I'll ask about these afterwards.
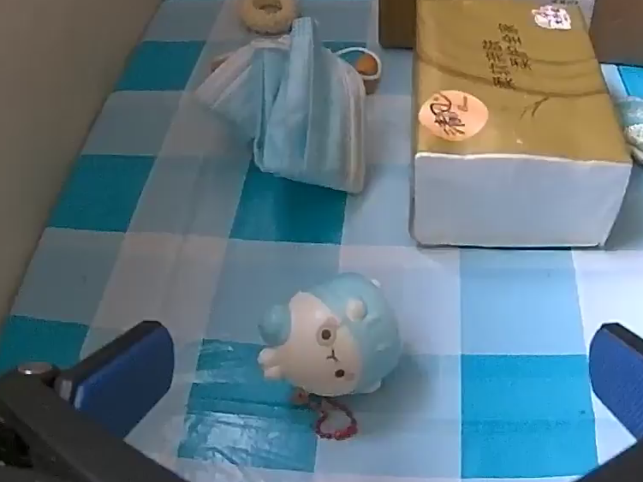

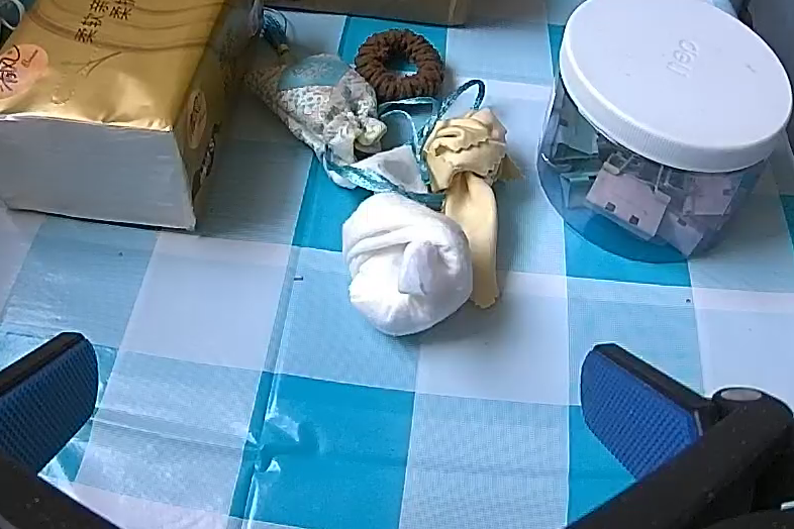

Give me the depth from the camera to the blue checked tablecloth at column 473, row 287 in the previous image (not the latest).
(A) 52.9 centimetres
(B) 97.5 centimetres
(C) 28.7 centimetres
(C) 28.7 centimetres
